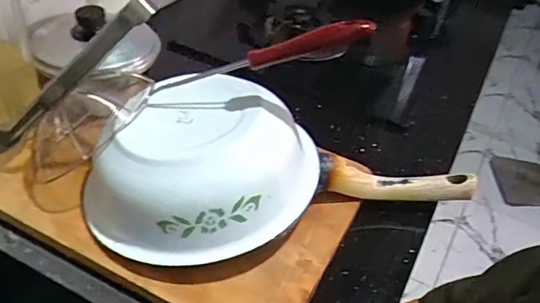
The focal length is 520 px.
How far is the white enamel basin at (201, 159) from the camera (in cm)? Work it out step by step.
Edge pixels: (89, 174), (320, 174)
True size ≈ 25.1 cm
Size in the image = 320 − 89 = 231 px
Distance from the camera = focal length × true size ÷ size in the image = 520 × 25.1 ÷ 231 = 56.5 cm
